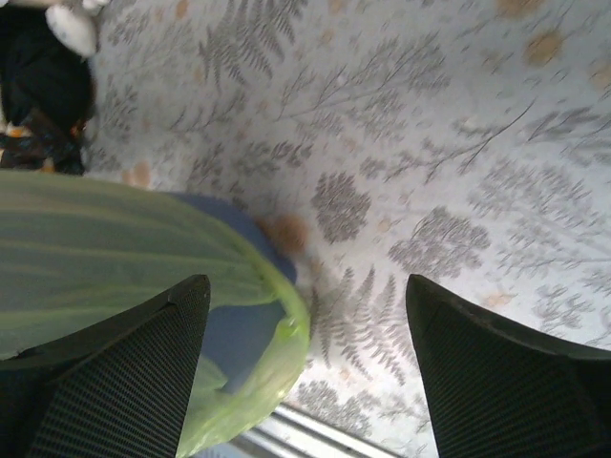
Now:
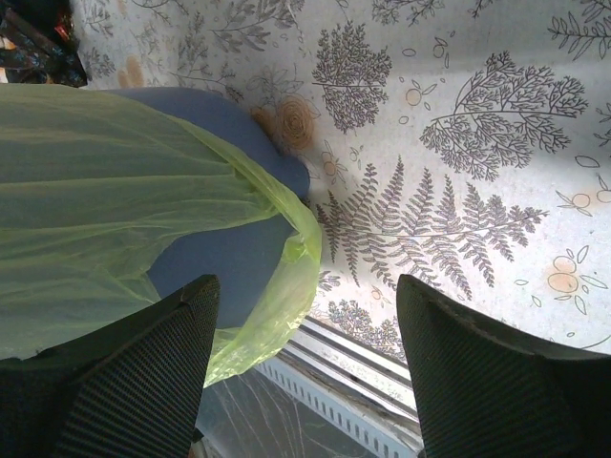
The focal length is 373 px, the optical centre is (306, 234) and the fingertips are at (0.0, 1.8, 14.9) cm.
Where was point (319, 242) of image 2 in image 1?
[306, 324]
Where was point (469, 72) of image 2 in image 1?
[421, 215]
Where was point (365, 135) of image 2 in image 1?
[347, 247]
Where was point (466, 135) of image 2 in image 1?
[419, 254]
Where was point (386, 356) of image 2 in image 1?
[348, 433]
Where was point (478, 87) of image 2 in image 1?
[427, 225]
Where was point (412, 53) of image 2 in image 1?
[385, 199]
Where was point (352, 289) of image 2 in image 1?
[323, 370]
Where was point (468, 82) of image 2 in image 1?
[421, 221]
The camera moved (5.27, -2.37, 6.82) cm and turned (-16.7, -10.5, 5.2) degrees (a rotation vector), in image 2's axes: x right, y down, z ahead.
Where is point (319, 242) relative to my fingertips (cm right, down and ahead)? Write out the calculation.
Same point in image 1: (306, 324)
Lens distortion: small
Corrected for the turn = (306, 324) rotated by (16.7, 10.5, -5.2) degrees = (378, 211)
Disparity in x = 378 - 319 = 59 px
Pixels from centre = 378 - 306 = 72 px
Depth = (focal length × move right - pixels from centre × move ahead) / disparity = (373 × 5.27 - 72 × 6.82) / 59 = (1965.71 - 491.04) / 59 = 1474.67 / 59 = 25.0 cm
Right of the camera = (x - centre x) × depth / focal length = (319 - 306) × 25.0 / 373 = 0.9 cm
Down from the camera = (y - centre y) × depth / focal length = (242 - 234) × 25.0 / 373 = 0.5 cm
Offset = (right, down, depth) - fingertips = (0.9, 0.5, 25.0) - (0.0, 1.8, 14.9) = (0.9, -1.3, 10.1) cm
Between the fingers? no
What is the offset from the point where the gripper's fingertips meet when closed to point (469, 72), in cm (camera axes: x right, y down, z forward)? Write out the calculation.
Same point in image 1: (421, 215)
Lens distortion: small
Corrected for the turn = (421, 215) rotated by (16.7, 10.5, -5.2) degrees = (505, 79)
Disparity in x = 505 - 469 = 36 px
Pixels from centre = 505 - 306 = 199 px
Depth = (focal length × move right - pixels from centre × move ahead) / disparity = (373 × 5.27 - 199 × 6.82) / 36 = (1965.71 - 1357.18) / 36 = 608.53 / 36 = 16.9 cm
Right of the camera ≈ 7.5 cm
Down from the camera ≈ -7.5 cm
Offset = (right, down, depth) - fingertips = (7.5, -7.5, 16.9) - (0.0, 1.8, 14.9) = (7.5, -9.3, 2.0) cm
Between the fingers? no
